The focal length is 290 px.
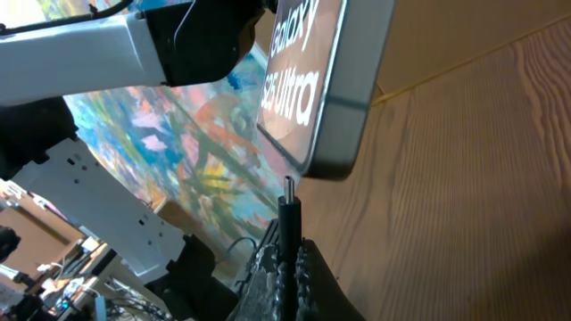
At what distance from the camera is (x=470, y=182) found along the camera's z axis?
0.373 metres

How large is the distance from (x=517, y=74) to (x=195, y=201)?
1428 millimetres

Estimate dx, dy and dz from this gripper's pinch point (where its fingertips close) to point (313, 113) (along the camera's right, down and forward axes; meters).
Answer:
(0.006, -0.043, -0.044)

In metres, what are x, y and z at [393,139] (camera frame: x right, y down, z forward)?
(0.217, -0.038, 0.569)

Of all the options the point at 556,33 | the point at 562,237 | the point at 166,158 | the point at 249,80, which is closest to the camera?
the point at 562,237

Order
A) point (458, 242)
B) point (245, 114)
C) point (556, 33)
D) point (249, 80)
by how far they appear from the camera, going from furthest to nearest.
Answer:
1. point (245, 114)
2. point (249, 80)
3. point (556, 33)
4. point (458, 242)

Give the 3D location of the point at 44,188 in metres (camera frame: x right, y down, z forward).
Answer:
(-0.252, 0.031, 0.302)

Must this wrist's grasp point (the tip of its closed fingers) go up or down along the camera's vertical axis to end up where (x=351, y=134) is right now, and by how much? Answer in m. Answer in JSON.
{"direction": "up", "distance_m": 0.039}

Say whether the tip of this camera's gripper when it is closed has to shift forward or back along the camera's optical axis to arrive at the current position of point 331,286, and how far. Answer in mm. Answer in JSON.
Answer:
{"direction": "back", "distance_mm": 27}

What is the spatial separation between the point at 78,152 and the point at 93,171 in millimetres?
27

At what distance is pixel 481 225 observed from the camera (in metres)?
0.320

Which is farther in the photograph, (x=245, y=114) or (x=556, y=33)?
(x=245, y=114)

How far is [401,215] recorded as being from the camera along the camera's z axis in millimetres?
411

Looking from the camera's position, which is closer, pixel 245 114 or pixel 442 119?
pixel 442 119

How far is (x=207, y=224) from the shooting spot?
5.516ft

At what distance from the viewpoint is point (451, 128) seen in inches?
18.70

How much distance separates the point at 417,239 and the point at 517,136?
190mm

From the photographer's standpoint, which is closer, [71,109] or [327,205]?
[327,205]

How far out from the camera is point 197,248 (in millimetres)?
412

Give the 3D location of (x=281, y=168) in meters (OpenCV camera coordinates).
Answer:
(-0.005, 0.038, 1.092)

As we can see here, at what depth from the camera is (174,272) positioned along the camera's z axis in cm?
37.7

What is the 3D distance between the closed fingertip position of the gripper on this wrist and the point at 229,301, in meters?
0.389

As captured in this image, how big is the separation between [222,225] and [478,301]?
1461 millimetres

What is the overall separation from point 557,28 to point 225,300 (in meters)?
0.700

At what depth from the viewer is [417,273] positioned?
32.8 cm

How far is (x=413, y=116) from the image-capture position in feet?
1.913

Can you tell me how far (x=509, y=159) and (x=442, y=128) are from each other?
14.5cm
